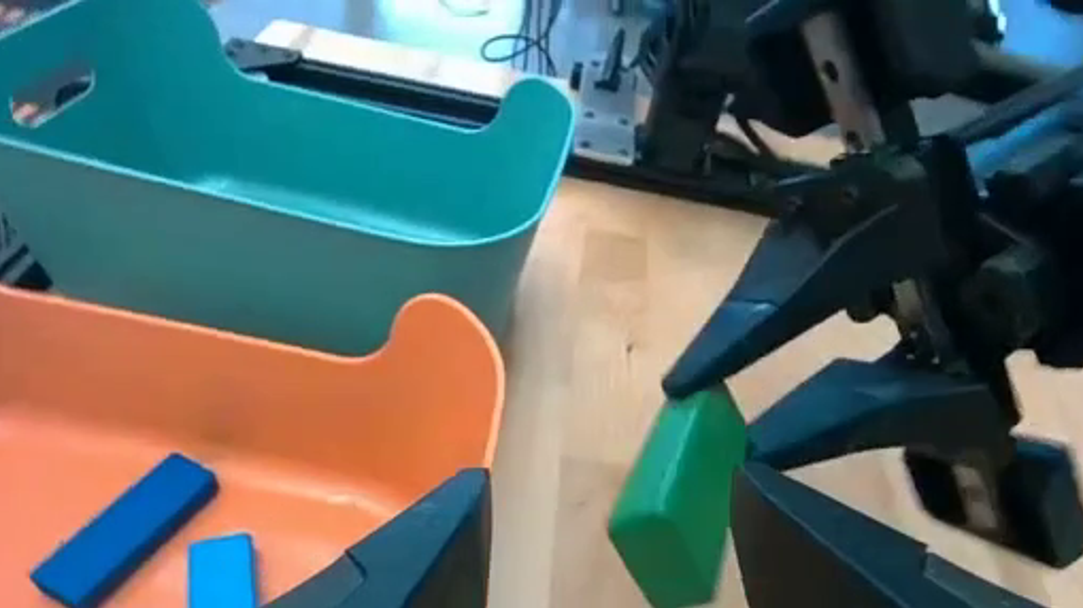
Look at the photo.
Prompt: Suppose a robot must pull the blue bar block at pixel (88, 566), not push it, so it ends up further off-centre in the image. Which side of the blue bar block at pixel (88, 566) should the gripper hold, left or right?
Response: left

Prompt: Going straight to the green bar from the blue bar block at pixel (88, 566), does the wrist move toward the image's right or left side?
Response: right

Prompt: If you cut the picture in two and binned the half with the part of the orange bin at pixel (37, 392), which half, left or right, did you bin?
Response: left

